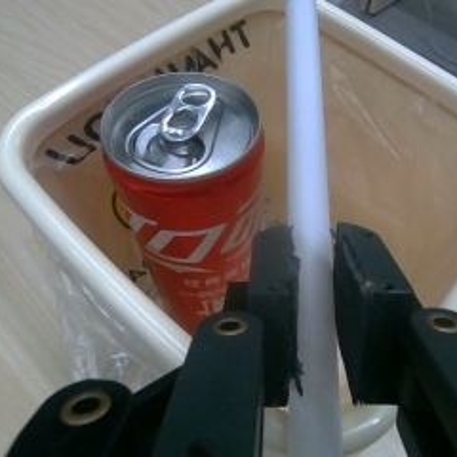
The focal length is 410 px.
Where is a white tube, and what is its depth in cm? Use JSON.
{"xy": [311, 189], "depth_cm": 10.9}
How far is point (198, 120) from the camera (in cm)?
14.1
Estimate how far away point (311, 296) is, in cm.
9.3
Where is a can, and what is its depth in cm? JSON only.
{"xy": [189, 189], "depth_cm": 13.1}
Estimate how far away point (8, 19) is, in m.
0.400
